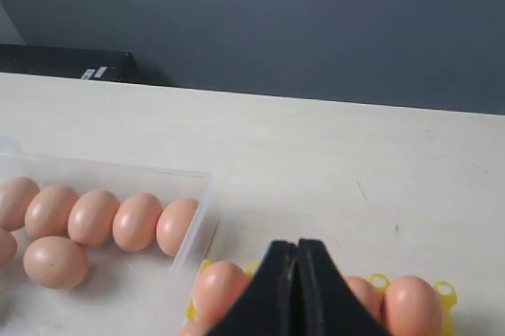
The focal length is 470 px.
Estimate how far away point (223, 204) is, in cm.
48.9
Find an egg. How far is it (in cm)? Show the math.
Location: (16, 192)
Edges: (18, 178), (18, 229)
Apparent span = 229 - 178 = 51 px
Actual span ≈ 5.2 cm
Depth = focal length * actual span / apparent span = 470 * 5.2 / 51 = 47.9 cm
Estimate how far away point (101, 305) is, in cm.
41.7
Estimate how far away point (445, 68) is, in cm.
85.8
